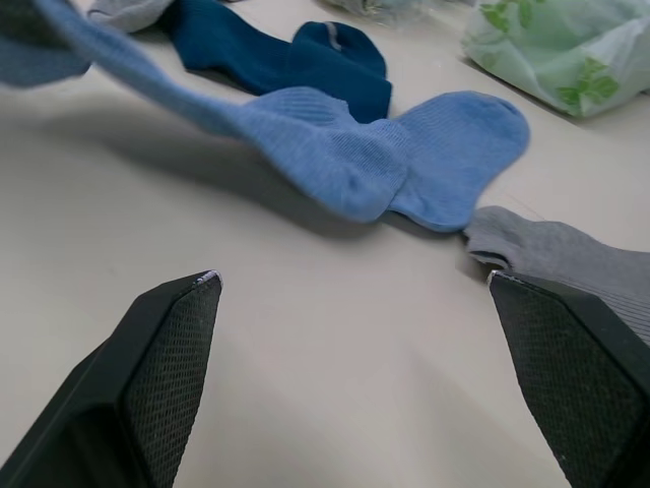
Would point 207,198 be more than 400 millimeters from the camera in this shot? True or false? False
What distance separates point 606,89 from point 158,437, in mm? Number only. 430
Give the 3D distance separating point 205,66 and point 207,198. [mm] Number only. 126
